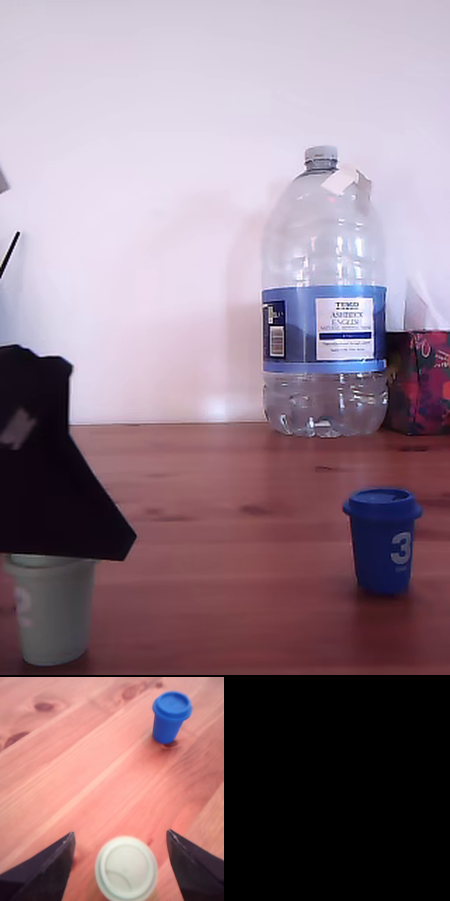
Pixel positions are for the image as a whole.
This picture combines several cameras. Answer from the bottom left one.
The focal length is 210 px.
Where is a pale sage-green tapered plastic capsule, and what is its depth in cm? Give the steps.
Position in the image: (125, 868)
Edges: (94, 868), (157, 868)
Size in the image = 157 − 94 = 63 px
Actual size ≈ 3.6 cm
Depth = focal length × actual size / size in the image = 210 × 3.6 / 63 = 12.0 cm
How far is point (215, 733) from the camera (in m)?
0.235
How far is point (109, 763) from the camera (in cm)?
21.1
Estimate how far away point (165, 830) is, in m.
0.176
